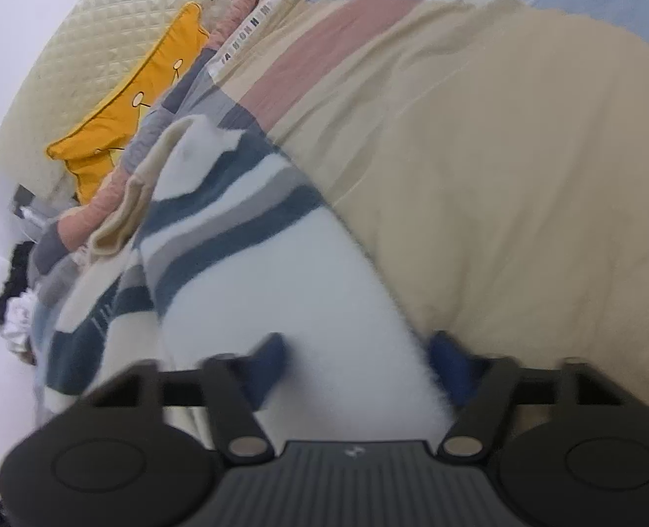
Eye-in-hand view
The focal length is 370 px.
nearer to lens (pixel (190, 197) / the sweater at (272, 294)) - The sweater at (272, 294)
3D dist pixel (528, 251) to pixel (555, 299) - 1.1 inches
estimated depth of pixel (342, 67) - 13.9 inches
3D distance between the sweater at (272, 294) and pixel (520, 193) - 5.8 inches
